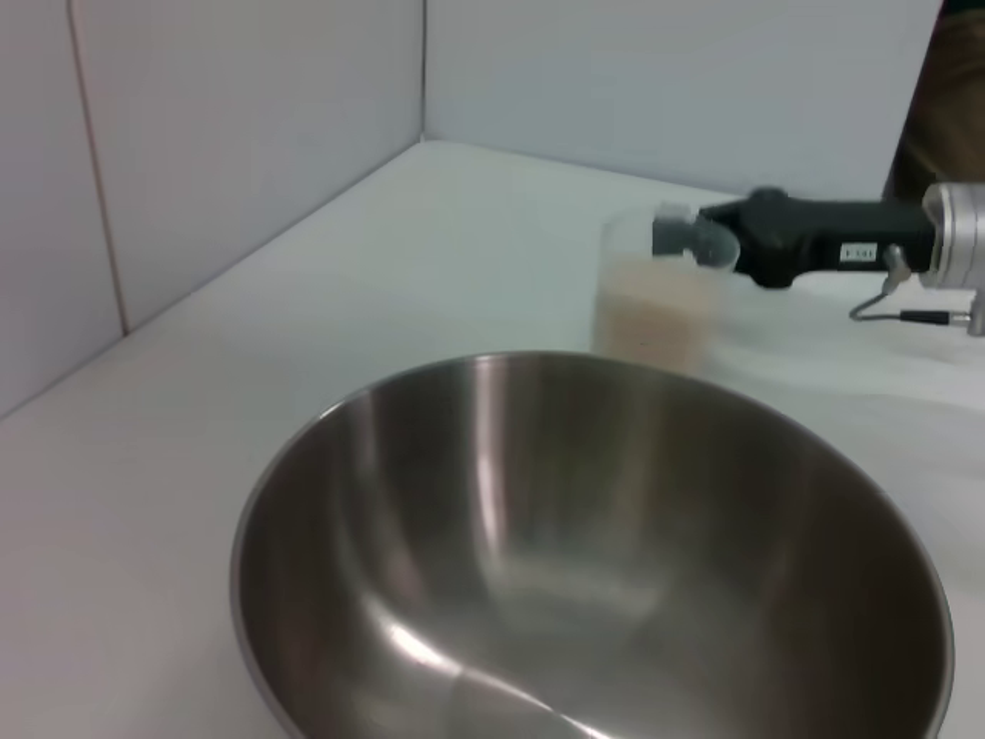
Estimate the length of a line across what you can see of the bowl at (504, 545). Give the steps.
Real size ≈ 22.4 cm
Edges: (234, 545), (919, 545)
Apparent size = 919 - 234 = 685 px
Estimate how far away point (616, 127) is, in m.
0.791
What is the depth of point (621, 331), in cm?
49.8
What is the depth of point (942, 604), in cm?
29.1
